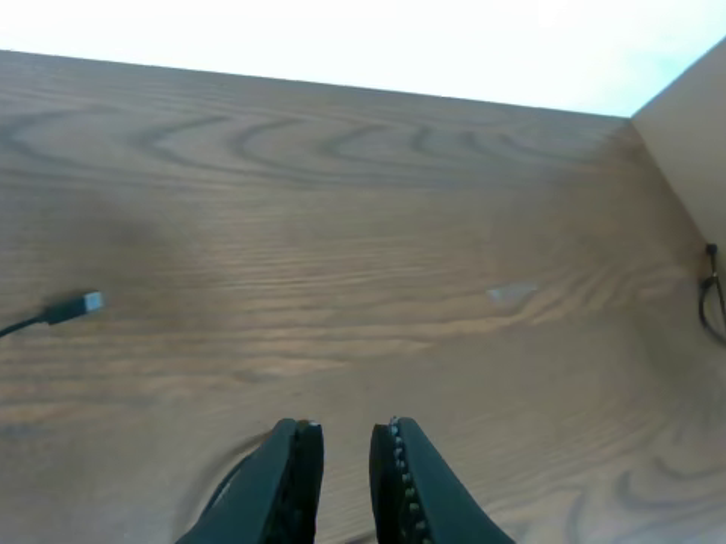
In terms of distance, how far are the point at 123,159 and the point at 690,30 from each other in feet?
2.751

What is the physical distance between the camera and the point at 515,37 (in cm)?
65.0

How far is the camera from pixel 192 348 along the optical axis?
15.41 inches

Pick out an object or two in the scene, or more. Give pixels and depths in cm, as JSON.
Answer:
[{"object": "plug", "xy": [86, 304], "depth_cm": 36.7}]

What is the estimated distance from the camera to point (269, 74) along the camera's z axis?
22.44 inches

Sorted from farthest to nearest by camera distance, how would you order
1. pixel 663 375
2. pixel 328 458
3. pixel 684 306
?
pixel 684 306
pixel 663 375
pixel 328 458

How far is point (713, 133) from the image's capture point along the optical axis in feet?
2.746

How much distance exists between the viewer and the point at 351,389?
437 mm

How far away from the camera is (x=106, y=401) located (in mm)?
347

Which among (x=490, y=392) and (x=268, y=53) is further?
(x=268, y=53)

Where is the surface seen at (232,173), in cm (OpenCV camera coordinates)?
(-13.1, -9.9, 48.6)

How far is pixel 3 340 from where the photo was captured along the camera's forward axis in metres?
0.335

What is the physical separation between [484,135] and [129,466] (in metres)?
0.605

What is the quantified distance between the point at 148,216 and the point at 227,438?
20.3 cm

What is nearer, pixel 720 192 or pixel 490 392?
pixel 490 392

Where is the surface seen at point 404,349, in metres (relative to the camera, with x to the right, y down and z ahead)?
(0.040, 0.076, 0.481)

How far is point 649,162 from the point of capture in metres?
0.907

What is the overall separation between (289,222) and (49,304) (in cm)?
22.1
